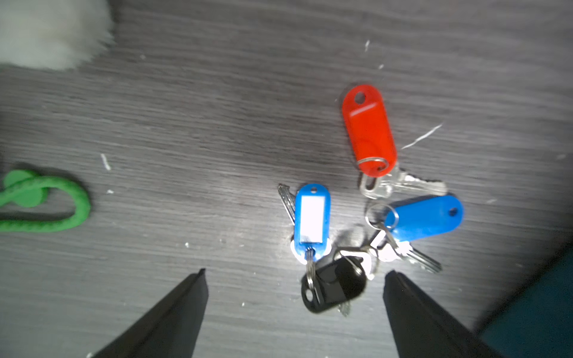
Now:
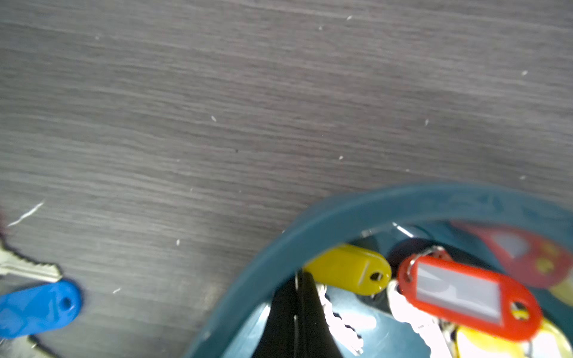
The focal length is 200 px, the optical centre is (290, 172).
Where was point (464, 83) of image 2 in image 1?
out of view
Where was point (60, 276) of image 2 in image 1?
[445, 191]
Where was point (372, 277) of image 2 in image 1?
out of view
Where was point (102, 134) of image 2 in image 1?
[520, 52]
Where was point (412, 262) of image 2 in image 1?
out of view
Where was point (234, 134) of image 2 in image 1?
out of view
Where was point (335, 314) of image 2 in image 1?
out of view
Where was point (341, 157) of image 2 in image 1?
out of view
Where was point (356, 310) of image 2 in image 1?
out of view
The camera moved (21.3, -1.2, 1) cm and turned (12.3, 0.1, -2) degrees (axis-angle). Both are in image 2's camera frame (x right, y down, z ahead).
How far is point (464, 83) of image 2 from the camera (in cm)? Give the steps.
Same point in image 1: out of view, so can't triangulate
Depth: about 9.4 cm
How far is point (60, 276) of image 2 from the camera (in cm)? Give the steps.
Same point in image 1: (445, 191)
Lens distortion: small, but non-square pixels can throw off triangulation
Depth: about 10.6 cm
